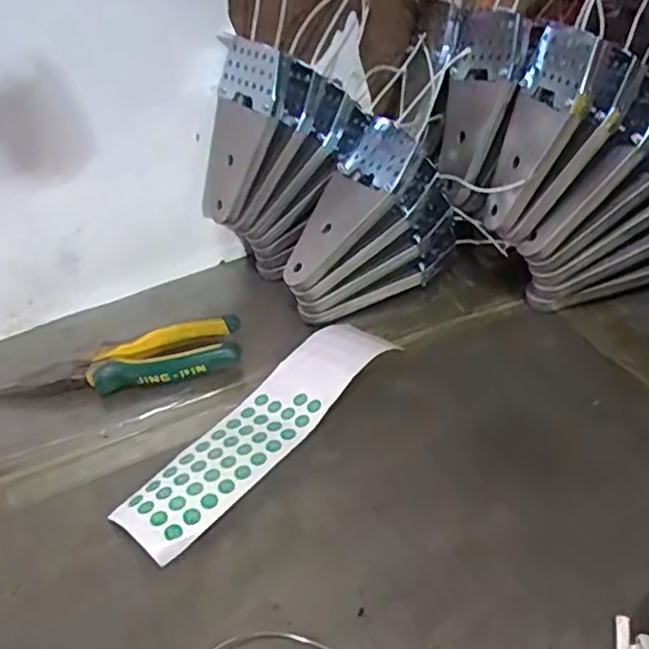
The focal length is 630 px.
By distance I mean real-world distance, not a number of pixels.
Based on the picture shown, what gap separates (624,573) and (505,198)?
0.816 feet

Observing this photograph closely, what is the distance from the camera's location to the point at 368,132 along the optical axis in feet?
1.588

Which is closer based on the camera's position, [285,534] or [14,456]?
[285,534]

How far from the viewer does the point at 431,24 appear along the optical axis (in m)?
0.512

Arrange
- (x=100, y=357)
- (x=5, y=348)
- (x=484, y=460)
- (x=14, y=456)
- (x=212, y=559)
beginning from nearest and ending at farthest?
(x=212, y=559), (x=484, y=460), (x=14, y=456), (x=100, y=357), (x=5, y=348)

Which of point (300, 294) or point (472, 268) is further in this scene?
point (472, 268)

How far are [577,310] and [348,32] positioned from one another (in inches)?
11.36

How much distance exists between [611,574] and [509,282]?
25.0 centimetres

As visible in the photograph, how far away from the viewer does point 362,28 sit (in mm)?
509

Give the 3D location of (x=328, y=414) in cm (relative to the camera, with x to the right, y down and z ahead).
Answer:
(0.3, 5.8, 40.7)

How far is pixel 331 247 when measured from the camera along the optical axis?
1.521ft

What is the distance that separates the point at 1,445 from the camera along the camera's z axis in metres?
0.436

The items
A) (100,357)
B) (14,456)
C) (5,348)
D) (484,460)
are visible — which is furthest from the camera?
(5,348)

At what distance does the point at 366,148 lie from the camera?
0.484 metres

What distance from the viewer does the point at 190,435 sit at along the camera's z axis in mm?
410

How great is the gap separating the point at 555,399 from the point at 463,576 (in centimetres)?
14.2

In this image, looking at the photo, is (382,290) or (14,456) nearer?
(14,456)

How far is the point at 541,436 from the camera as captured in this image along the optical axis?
0.388 m

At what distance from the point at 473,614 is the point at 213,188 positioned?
35.5 centimetres

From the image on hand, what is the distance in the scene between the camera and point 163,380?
44.9cm

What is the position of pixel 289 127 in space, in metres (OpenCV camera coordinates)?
(-0.026, -0.146, 0.465)

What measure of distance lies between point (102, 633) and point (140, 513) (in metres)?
0.064

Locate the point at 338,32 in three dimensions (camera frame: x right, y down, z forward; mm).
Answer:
(11, -234, 504)
